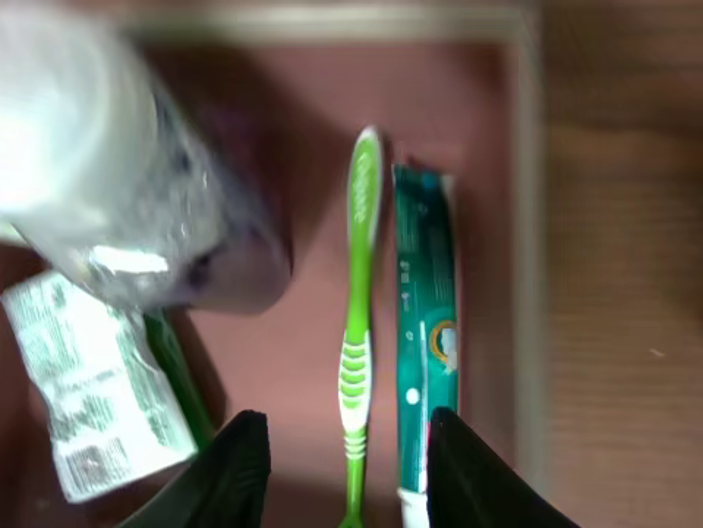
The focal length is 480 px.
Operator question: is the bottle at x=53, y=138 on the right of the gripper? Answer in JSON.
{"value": false}

